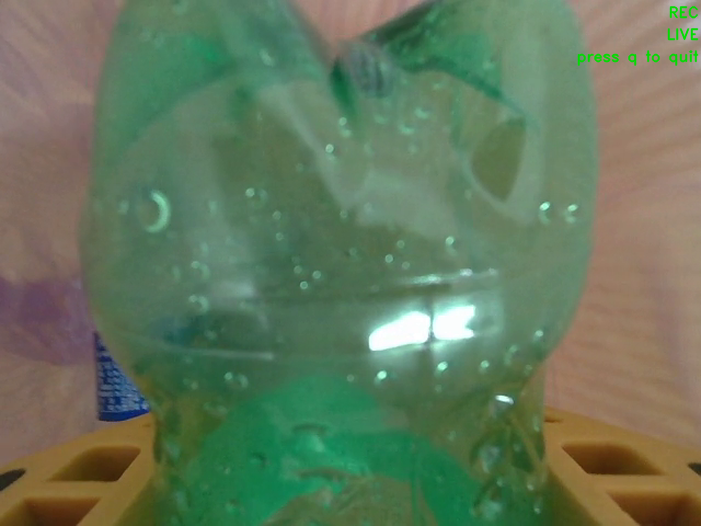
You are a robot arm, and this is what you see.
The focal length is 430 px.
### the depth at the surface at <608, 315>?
29.2cm

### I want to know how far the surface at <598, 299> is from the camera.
29.2cm

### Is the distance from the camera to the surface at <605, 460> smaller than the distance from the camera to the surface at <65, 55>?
yes

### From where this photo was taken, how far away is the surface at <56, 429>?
24.1cm

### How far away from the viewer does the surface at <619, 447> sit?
6.7cm

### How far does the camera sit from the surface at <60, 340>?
24.2cm

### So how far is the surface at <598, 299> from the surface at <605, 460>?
26.2cm

